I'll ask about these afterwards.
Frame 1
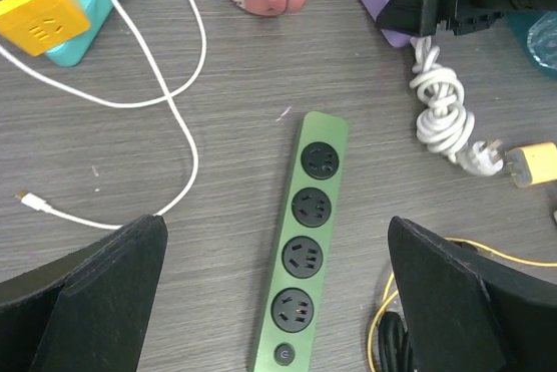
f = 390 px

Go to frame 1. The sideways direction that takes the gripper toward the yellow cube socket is left.
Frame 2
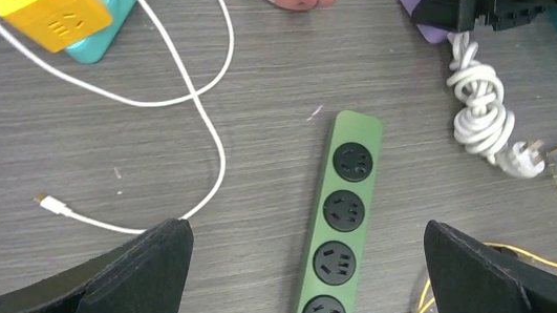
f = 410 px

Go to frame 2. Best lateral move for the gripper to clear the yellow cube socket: right.
